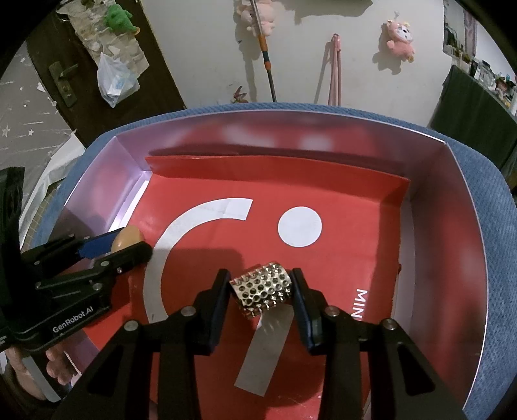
breadth of the studded gold cylinder at (262,288) (cm): 3.1
depth of the studded gold cylinder at (262,288) (cm): 10.5
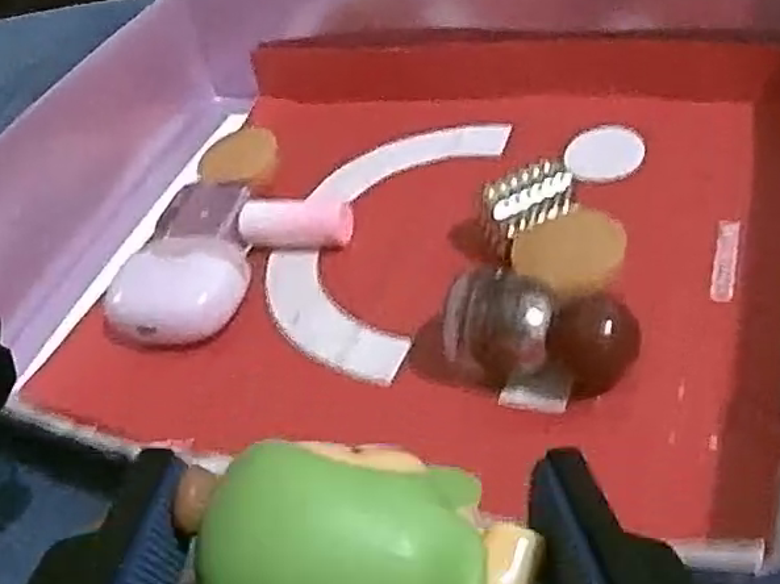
breadth of the brown ball at (592,337) (cm): 2.4
depth of the green mushroom toy at (351,568) (cm): 9.2
